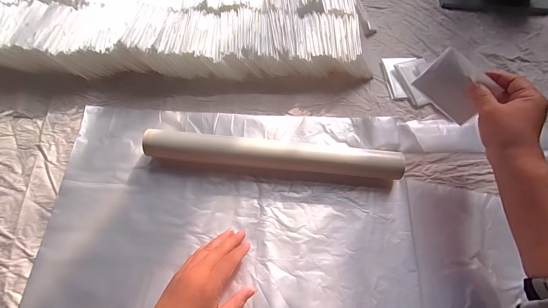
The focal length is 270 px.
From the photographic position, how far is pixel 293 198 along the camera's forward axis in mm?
381

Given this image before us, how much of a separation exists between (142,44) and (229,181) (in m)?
0.245

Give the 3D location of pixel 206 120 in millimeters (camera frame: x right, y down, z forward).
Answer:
(-107, -53, 424)

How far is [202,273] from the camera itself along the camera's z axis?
288 mm

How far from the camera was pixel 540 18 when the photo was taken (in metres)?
0.524

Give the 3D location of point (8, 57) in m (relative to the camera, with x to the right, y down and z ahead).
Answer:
(-0.410, -0.149, 0.413)

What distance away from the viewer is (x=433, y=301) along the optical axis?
331 mm

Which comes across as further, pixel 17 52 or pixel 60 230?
pixel 17 52

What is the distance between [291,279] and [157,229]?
187 mm

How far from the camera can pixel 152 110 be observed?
16.83 inches

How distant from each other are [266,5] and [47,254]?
483 millimetres

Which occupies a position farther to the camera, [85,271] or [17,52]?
[17,52]

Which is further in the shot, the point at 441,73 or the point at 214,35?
the point at 214,35

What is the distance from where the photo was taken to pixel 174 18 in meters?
0.428

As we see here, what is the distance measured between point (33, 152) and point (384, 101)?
0.549 meters

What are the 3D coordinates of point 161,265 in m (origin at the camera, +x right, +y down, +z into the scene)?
(-0.143, 0.143, 0.342)

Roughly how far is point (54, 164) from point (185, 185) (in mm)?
197

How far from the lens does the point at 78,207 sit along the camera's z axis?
1.183 feet

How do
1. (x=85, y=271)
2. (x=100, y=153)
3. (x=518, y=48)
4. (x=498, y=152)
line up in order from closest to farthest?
(x=498, y=152), (x=85, y=271), (x=100, y=153), (x=518, y=48)

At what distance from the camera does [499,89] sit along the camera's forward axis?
13.23 inches

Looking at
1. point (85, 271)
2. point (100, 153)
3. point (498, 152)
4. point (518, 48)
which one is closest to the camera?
point (498, 152)

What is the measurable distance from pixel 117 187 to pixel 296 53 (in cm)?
33.0

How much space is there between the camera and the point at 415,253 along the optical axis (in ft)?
1.159
